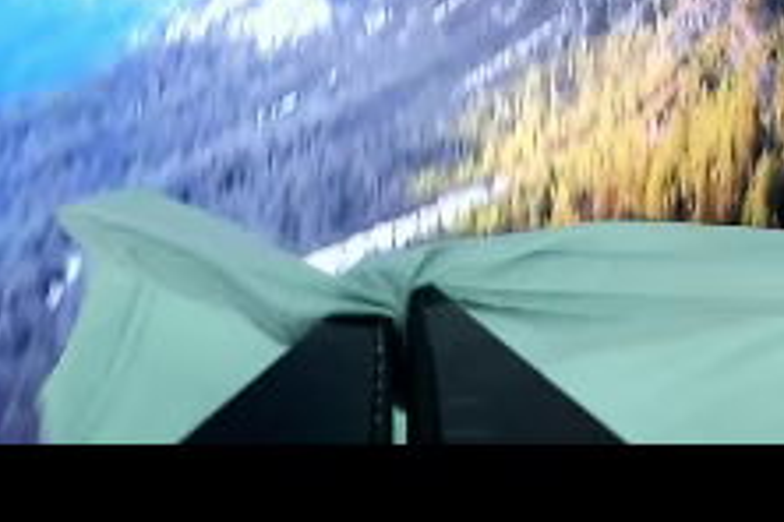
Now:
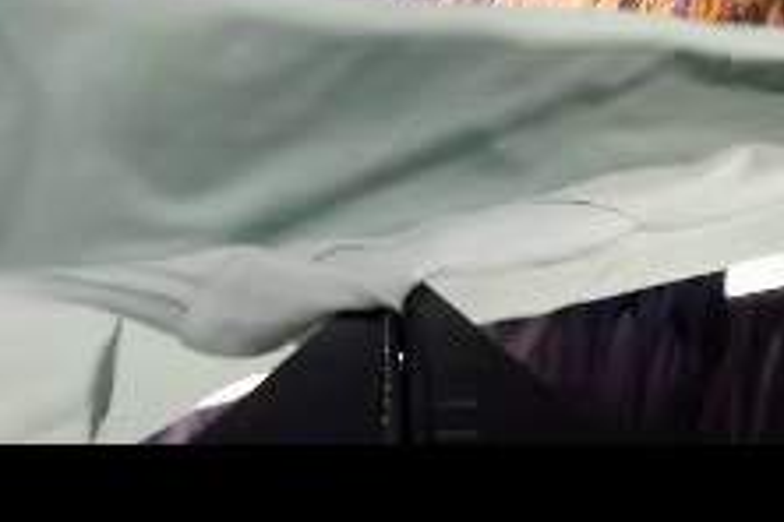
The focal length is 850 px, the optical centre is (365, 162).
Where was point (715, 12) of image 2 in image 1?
out of view
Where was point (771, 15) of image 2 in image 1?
out of view
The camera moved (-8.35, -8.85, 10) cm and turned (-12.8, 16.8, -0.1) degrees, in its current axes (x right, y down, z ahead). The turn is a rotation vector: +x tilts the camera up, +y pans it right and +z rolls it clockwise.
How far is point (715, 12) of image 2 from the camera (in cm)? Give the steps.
Same point in image 1: out of view, so can't triangulate
Depth by eye ~ 47.7 cm
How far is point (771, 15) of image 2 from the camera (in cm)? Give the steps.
Same point in image 1: out of view, so can't triangulate
Depth by eye ~ 50.8 cm
